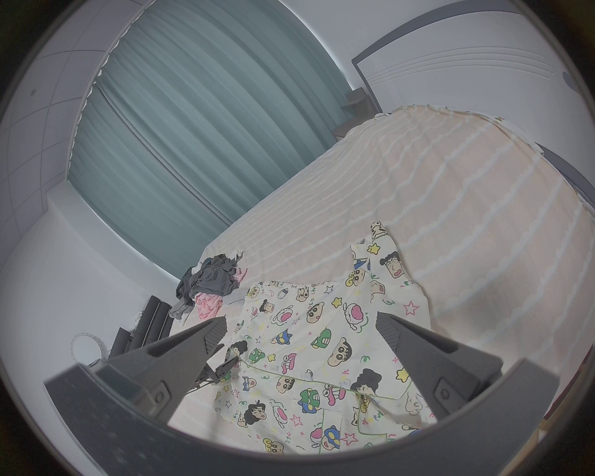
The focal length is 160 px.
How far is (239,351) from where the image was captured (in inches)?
14.56

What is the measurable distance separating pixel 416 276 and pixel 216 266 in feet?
2.547

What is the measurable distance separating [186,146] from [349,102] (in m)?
1.478

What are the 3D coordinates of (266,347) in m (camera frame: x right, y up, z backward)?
(-0.074, -0.267, -0.341)

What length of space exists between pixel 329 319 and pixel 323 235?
0.272 meters

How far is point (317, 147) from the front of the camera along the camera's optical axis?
1.317 metres

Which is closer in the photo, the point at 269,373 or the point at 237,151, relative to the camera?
the point at 269,373

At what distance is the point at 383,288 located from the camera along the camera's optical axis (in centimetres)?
25.5

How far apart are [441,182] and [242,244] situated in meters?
0.929

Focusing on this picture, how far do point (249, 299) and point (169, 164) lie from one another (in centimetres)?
157.9

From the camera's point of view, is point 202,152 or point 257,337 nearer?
point 257,337

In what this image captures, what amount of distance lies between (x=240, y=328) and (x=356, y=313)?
0.369 metres

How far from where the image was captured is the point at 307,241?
54.0 centimetres

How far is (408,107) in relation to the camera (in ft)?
1.651

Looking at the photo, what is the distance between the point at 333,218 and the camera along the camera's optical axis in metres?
0.529

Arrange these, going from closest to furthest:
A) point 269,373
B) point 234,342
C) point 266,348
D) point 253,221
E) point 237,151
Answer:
point 269,373 < point 266,348 < point 234,342 < point 253,221 < point 237,151

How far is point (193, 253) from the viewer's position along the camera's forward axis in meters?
1.951

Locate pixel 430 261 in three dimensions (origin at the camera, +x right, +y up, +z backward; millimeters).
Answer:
(252, -45, -249)

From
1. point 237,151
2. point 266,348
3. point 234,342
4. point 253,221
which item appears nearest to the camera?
point 266,348

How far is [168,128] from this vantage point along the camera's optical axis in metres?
1.022

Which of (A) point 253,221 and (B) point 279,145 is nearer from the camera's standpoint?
(A) point 253,221

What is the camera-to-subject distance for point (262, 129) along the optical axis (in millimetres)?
1167

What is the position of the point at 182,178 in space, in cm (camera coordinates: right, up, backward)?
(-114.4, 58.7, -133.3)
